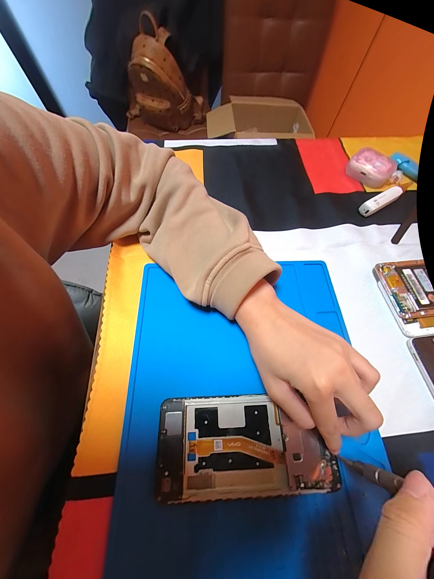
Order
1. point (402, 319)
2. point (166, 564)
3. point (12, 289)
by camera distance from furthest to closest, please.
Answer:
point (402, 319), point (12, 289), point (166, 564)

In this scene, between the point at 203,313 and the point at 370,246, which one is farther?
the point at 370,246

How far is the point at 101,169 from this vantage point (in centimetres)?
19.5

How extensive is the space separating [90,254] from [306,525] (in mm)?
1263

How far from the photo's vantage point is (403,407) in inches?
7.61

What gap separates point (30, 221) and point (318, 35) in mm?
1245

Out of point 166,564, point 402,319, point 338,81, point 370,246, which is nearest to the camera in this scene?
point 166,564

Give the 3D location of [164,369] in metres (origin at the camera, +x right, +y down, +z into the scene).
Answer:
(-0.053, 0.081, 0.203)

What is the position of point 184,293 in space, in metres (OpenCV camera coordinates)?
(-0.033, 0.004, 0.206)

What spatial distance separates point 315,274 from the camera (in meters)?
0.250

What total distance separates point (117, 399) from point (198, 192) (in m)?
0.231

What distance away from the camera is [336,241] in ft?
0.895

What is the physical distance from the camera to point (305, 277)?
250mm

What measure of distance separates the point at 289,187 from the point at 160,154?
20.1 centimetres

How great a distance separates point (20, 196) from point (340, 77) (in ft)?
4.587

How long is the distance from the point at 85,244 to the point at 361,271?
35.1 cm

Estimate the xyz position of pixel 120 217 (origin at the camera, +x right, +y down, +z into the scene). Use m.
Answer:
(-0.110, -0.082, 0.228)

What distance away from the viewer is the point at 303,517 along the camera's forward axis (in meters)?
0.155

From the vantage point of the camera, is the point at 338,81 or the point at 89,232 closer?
the point at 89,232

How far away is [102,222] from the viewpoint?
0.734 ft

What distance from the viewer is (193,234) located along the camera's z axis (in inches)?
8.40

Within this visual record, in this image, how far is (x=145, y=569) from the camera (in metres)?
0.143

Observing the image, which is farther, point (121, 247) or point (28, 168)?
point (121, 247)
